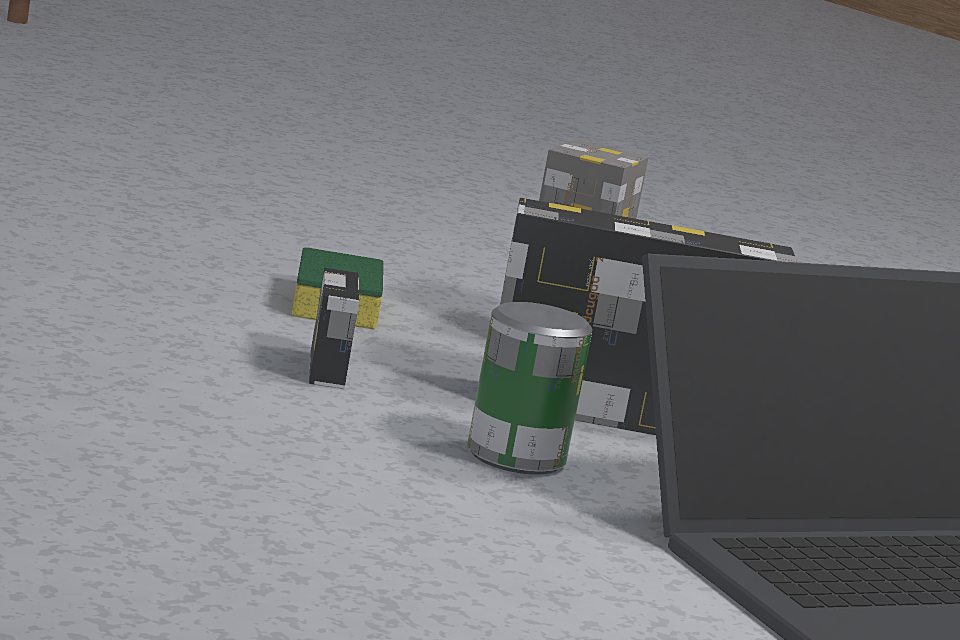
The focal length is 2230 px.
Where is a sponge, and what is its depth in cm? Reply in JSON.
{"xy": [344, 262], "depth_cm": 196.6}
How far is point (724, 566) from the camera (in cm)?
145.9
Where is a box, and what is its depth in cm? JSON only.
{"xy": [334, 328], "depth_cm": 171.0}
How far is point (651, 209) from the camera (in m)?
2.612
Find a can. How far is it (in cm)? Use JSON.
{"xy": [529, 387], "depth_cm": 158.4}
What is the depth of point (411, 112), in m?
2.952
